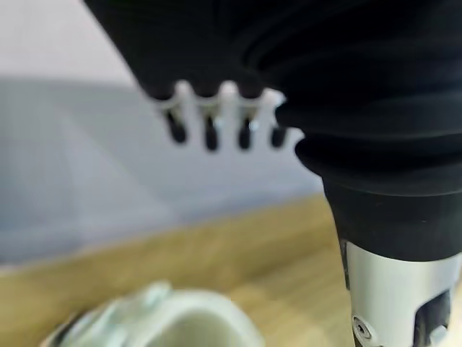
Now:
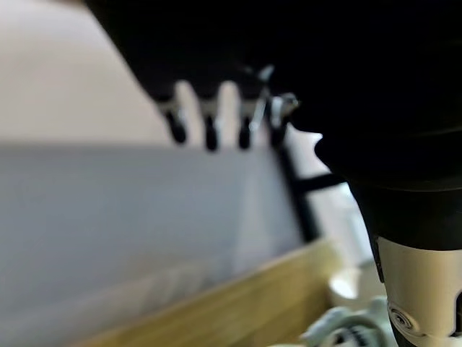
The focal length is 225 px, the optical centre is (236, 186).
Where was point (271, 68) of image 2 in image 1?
on the gripper
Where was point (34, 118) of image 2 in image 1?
hidden
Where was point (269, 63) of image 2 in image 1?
on the gripper
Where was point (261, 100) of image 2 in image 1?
on the gripper
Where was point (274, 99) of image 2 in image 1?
on the gripper
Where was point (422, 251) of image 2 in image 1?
on the gripper
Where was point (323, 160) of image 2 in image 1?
on the gripper
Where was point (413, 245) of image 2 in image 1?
on the gripper
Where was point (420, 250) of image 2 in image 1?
on the gripper
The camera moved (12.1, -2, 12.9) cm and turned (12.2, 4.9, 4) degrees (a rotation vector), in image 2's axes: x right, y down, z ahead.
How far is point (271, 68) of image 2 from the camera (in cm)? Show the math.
In image 1: it moves with the camera, so can't triangulate
Depth by eye: about 5.7 cm
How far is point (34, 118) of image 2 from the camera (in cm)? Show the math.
In image 1: hidden, so can't triangulate
Depth by eye: about 14.3 cm
